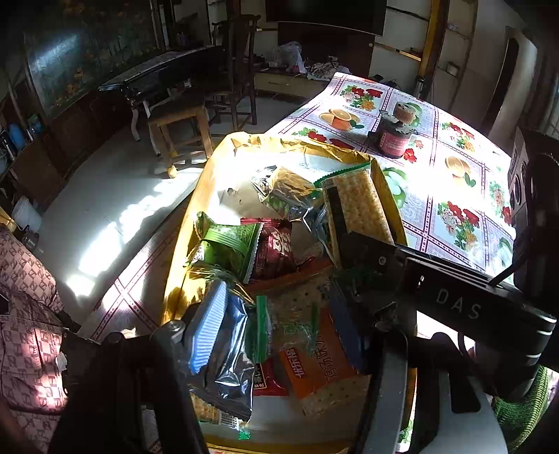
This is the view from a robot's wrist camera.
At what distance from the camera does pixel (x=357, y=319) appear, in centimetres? Roughly 7.6 centimetres from the viewpoint.
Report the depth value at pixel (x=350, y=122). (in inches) Approximately 13.7 inches.
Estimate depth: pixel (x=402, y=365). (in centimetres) 5.0 centimetres, roughly.
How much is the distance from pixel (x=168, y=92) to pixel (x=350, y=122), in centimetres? Just about 160.2 centimetres.
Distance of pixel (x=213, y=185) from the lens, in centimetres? About 20.8 centimetres.
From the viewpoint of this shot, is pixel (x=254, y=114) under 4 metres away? Yes.
